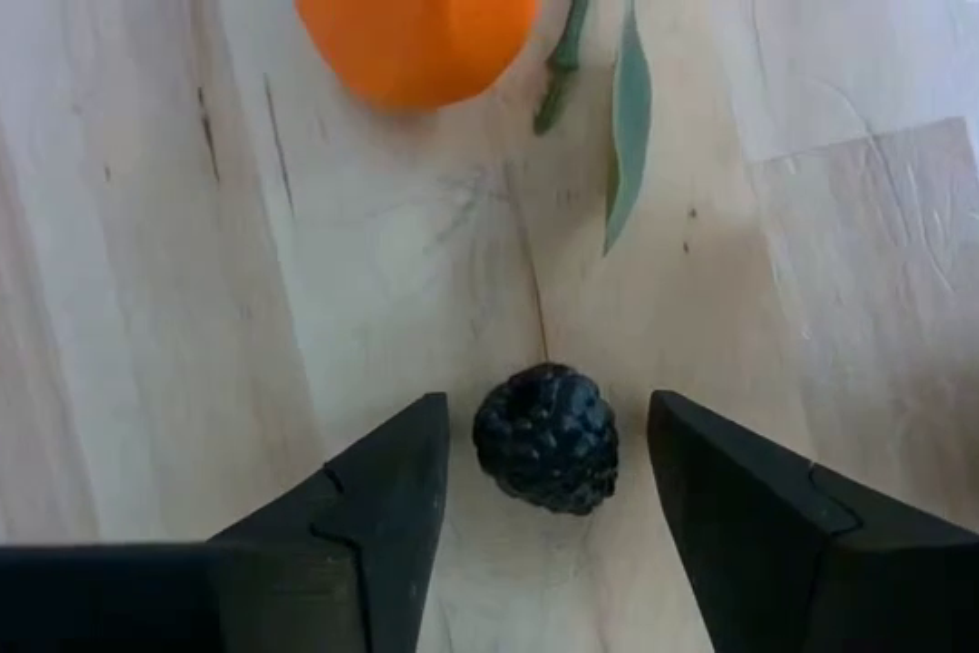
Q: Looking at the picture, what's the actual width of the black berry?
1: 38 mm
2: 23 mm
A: 2: 23 mm
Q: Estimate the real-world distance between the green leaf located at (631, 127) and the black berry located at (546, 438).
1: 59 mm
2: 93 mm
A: 1: 59 mm
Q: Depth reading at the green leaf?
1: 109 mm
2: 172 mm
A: 1: 109 mm
